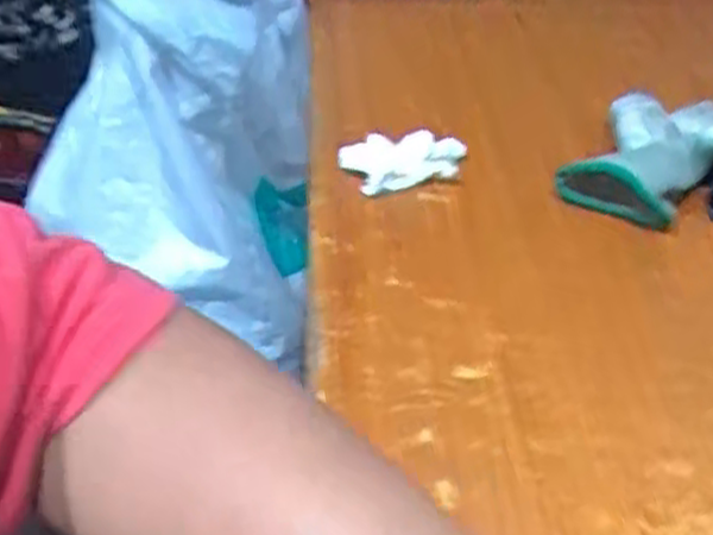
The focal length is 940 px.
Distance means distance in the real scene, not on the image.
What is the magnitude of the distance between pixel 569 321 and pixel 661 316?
50 mm

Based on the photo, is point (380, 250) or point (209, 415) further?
point (380, 250)

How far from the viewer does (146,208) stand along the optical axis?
830mm

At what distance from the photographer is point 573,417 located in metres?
0.409

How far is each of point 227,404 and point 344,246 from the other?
0.238 metres

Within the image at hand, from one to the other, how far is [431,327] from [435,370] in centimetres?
3.0

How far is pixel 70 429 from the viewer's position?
0.269 metres

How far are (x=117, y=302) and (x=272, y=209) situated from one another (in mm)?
583

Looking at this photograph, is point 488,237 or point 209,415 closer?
point 209,415

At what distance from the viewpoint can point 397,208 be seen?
0.550 metres

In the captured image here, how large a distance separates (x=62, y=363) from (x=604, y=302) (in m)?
0.303

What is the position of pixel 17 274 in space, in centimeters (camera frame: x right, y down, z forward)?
(-9.5, 0.2, 26.6)

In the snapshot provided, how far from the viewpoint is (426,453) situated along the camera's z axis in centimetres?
39.4

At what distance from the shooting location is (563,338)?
0.458 metres

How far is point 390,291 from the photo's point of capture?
479mm

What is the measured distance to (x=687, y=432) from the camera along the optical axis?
1.316ft

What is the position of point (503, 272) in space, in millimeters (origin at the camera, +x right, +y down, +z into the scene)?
(77, 3, 495)

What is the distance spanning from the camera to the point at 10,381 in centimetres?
25.8

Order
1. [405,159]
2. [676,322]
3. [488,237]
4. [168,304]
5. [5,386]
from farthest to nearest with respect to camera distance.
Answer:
1. [405,159]
2. [488,237]
3. [676,322]
4. [168,304]
5. [5,386]

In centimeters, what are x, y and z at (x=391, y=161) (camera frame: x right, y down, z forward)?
(2.2, -6.6, 58.3)

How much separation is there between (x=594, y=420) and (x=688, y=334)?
0.090 meters

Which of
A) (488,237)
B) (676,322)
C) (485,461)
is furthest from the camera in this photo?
(488,237)

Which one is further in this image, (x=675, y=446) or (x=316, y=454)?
(x=675, y=446)
